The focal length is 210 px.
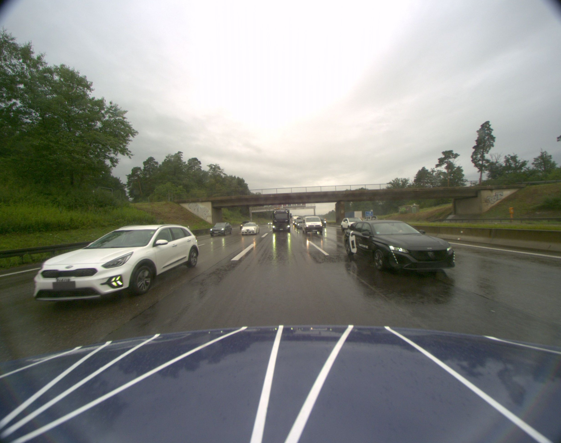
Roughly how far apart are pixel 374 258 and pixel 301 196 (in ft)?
105

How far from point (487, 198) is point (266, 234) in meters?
39.9

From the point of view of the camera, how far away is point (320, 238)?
22.4m

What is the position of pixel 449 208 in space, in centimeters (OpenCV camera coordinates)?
(3840, -286, 4671)

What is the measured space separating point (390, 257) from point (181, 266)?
20.1 ft

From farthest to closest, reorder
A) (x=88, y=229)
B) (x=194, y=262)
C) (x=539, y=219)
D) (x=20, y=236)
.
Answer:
(x=539, y=219)
(x=88, y=229)
(x=20, y=236)
(x=194, y=262)

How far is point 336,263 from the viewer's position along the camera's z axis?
7570 mm

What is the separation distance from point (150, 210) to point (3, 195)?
15870mm

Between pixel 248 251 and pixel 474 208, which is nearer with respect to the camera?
pixel 248 251

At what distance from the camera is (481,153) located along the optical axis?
71059mm

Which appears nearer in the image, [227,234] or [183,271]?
[183,271]

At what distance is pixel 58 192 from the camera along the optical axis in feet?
56.0

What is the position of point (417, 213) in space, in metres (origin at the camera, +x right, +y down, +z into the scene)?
(39.00, -2.16, 58.35)

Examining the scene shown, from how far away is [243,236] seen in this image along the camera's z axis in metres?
23.9

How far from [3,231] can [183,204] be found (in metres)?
27.6

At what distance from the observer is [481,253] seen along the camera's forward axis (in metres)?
10.5

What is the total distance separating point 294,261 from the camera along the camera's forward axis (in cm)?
814

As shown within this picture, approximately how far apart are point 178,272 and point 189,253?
0.72 meters

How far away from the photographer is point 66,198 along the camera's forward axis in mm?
16367

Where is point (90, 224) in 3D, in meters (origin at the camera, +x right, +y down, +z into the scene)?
(-14.09, 0.20, 15.37)

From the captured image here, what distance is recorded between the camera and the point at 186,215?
33.7m

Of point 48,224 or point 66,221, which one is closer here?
point 48,224

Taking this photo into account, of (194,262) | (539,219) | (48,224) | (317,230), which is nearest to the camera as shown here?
(194,262)
